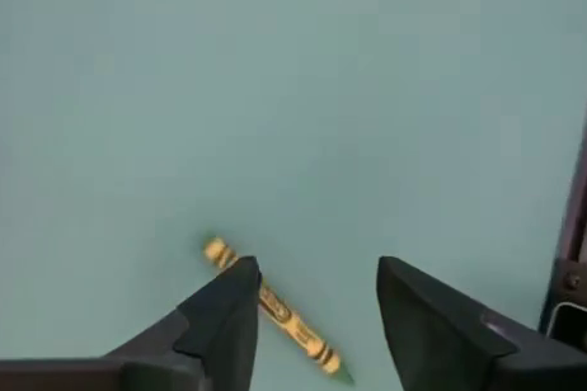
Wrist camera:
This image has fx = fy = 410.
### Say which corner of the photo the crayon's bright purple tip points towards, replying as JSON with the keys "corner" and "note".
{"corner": "bottom right", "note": "The crayon's tip is green, not purple."}

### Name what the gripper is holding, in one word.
Nothing

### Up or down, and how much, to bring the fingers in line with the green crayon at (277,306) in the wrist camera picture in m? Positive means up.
-0.05

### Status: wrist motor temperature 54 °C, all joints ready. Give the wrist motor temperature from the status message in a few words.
It is 54 °C.

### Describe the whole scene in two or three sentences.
A crayon with a yellowish wrapper and a green tip lies diagonally on a plain, pale blue-green surface. Two dark gripper fingers reach in from the bottom of the view, with the left one partly covering the crayon. Part of a dark object with a metallic piece shows at the right edge.

